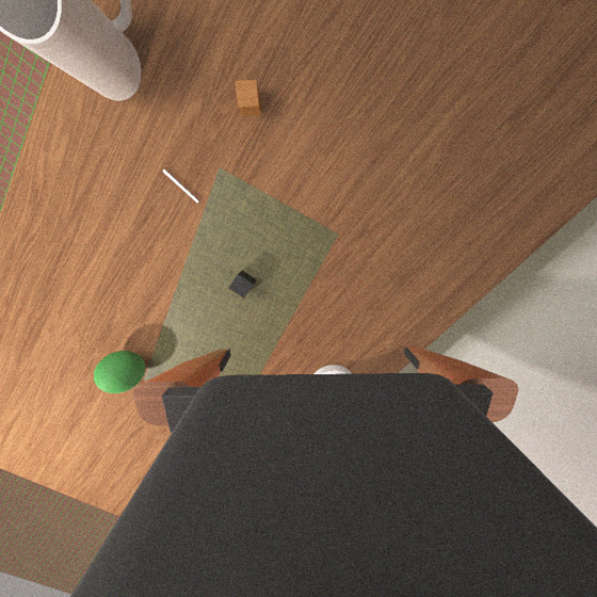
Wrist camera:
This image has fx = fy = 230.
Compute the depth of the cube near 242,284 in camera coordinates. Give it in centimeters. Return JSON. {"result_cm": 36.5}
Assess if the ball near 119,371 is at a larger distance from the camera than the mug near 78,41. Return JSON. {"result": true}
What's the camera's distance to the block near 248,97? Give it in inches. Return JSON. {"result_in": 11.3}
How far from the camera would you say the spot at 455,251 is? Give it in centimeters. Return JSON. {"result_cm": 37.7}
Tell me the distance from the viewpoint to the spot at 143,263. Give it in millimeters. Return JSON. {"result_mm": 384}
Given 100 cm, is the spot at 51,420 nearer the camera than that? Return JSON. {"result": true}
